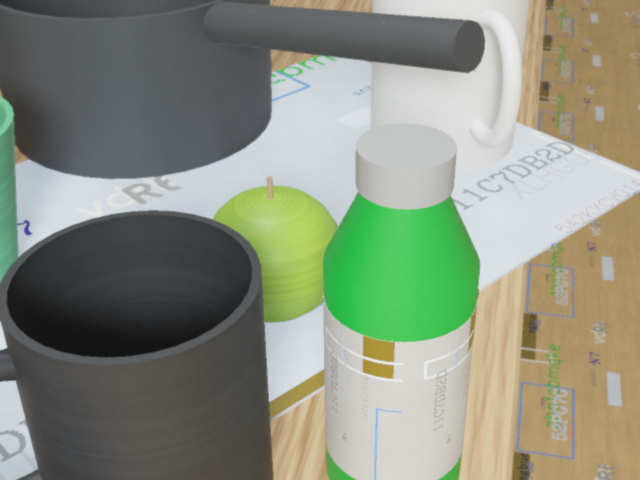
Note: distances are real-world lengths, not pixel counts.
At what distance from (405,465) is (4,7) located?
1.093ft

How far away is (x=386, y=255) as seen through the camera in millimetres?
279

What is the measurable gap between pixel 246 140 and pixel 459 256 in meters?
0.297

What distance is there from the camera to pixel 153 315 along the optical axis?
34.8cm

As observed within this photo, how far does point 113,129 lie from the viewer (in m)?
0.515

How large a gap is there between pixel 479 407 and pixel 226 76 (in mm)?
247

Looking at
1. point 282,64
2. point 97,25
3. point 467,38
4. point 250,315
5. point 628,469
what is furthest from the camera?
point 628,469

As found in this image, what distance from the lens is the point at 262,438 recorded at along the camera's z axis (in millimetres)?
315

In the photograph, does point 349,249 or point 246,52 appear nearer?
point 349,249

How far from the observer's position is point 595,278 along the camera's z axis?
6.654ft

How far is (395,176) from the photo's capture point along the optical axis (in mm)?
268

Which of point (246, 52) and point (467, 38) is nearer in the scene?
point (467, 38)

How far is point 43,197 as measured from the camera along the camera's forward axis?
1.699 ft

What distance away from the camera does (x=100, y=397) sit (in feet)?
0.872

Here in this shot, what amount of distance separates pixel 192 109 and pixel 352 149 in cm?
10.0

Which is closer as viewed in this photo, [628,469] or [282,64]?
[282,64]

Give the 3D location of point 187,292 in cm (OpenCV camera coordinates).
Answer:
(-4.8, 1.9, 34.1)

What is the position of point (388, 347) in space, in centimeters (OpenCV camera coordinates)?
(2.1, 3.3, 28.9)

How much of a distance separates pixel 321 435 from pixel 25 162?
28.3 centimetres

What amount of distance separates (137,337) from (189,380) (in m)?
0.088

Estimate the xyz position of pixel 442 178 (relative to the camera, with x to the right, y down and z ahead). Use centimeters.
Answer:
(3.6, -1.8, 27.2)

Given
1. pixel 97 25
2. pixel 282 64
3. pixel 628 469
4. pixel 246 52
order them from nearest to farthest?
pixel 97 25 < pixel 246 52 < pixel 282 64 < pixel 628 469

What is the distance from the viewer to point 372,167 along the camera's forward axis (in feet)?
0.887
